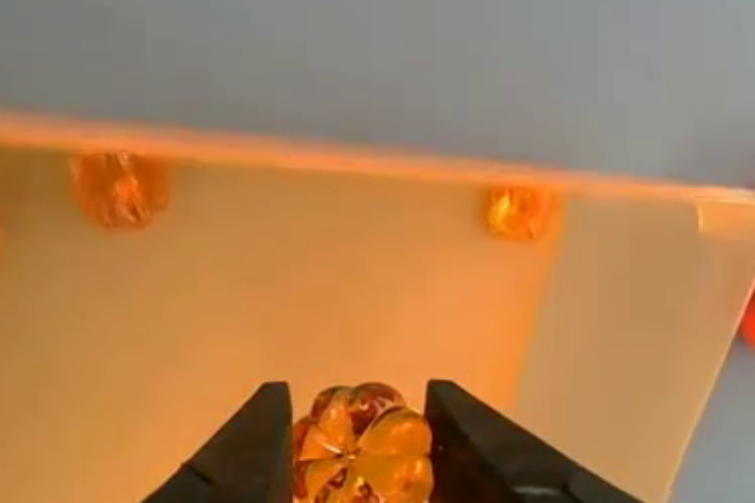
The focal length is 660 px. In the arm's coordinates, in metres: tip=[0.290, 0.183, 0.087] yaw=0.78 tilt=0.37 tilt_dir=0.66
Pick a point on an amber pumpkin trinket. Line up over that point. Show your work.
Amber pumpkin trinket: pixel (364, 459)
Where the gripper would land: (367, 414)
Gap right in the image ≈ -0.009 m
Gap up in the image ≈ 0.006 m, after correcting for the viewing angle (in raw pixels, the point is below the landing spot)
Image right, in the arm's axes = (cos(yaw), sin(yaw)) = (cos(0.78), sin(0.78)) = (0.711, 0.703)
Image up, in the arm's axes = (-sin(yaw), cos(yaw)) = (-0.703, 0.711)
Move = gap right * image right + gap up * image up = -0.009 * (0.711, 0.703) + 0.006 * (-0.703, 0.711) = (-0.011, -0.002) m
Goal = tip + move = (0.290, 0.183) + (-0.011, -0.002) = (0.279, 0.181) m
Distance to move = sqrt((-0.011)^2 + (-0.002)^2) = 0.011 m
Already lined up (within 0.02 m)? 0.011 < 0.02, so yes
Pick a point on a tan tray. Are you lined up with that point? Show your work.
Tan tray: pixel (166, 306)
Where the gripper would land: (367, 414)
Gap right in the image ≈ -0.018 m
Gap up in the image ≈ -0.014 m, after correcting for the viewing angle (in raw pixels, the point is above the landing spot)
Image right, in the arm's axes = (cos(yaw), sin(yaw)) = (cos(0.78), sin(0.78)) = (0.711, 0.703)
Image up, in the arm's axes = (-sin(yaw), cos(yaw)) = (-0.703, 0.711)
Move = gap right * image right + gap up * image up = -0.018 * (0.711, 0.703) + (-0.014) * (-0.703, 0.711) = (-0.003, -0.023) m
Goal = tip + move = (0.290, 0.183) + (-0.003, -0.023) = (0.287, 0.160) m
Distance to move = sqrt((-0.003)^2 + (-0.023)^2) = 0.023 m
Lined up (within 0.02 m)? 0.023 >= 0.02, so no
